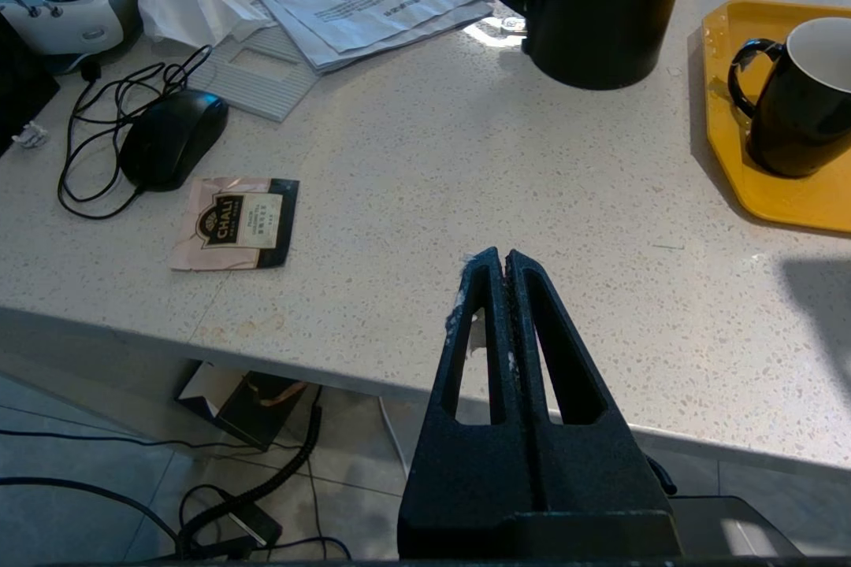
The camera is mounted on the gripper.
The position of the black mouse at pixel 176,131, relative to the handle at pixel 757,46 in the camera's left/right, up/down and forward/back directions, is 0.49 meters to the left, 0.05 meters down and 0.05 meters forward.
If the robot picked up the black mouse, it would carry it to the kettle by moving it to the right in the frame.
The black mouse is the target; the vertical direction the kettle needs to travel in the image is down.
